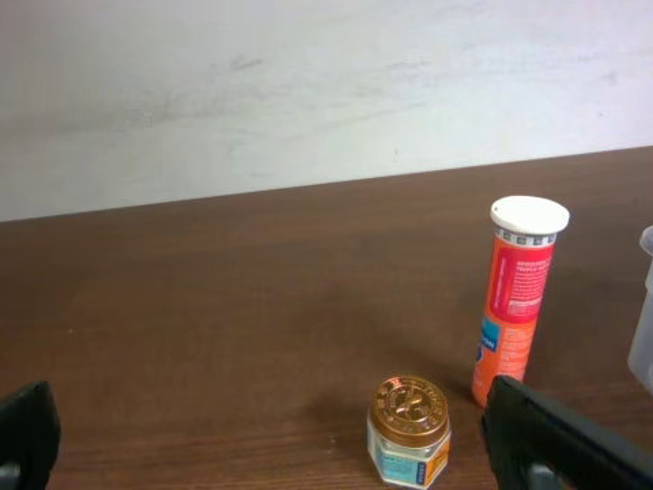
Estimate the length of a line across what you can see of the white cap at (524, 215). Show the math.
Real size ~ 3.7 cm
Edge pixels: (491, 215), (569, 215)
Apparent size = 569 - 491 = 78 px
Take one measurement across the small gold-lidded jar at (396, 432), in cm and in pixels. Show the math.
Real size ~ 4.2 cm
Edge pixels: (367, 432), (450, 432)
Apparent size = 450 - 367 = 83 px
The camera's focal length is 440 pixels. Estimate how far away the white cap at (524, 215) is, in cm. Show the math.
Depth = focal length * real size / apparent size = 440 * 3.7 / 78 = 20.9 cm
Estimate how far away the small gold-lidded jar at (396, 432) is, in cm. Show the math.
Depth = focal length * real size / apparent size = 440 * 4.2 / 83 = 22.3 cm
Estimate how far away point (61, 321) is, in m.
0.42
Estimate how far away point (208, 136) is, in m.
0.61
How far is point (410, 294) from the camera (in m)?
0.39
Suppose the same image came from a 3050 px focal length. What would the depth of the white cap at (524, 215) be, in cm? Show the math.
Depth = focal length * real size / apparent size = 3050 * 3.7 / 78 = 144.7 cm
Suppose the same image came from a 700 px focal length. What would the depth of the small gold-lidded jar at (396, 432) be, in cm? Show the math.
Depth = focal length * real size / apparent size = 700 * 4.2 / 83 = 35.4 cm
